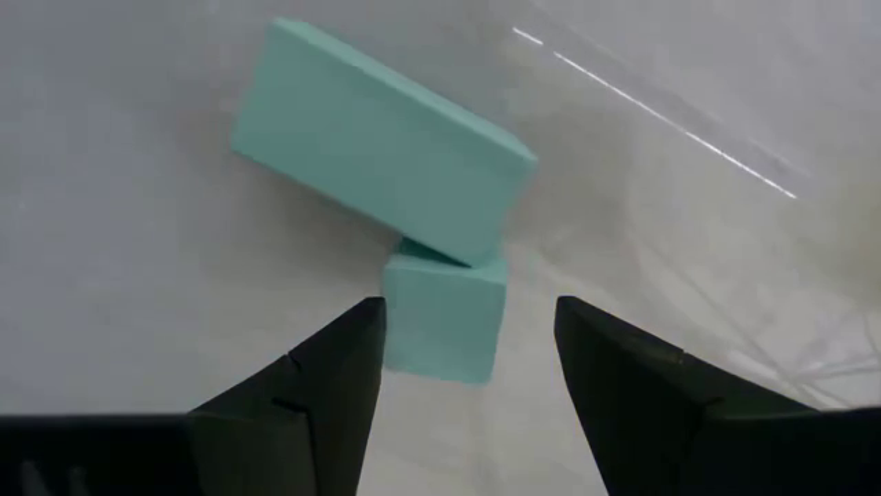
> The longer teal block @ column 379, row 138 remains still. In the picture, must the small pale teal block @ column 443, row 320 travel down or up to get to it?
up
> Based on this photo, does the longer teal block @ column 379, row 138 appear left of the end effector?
yes
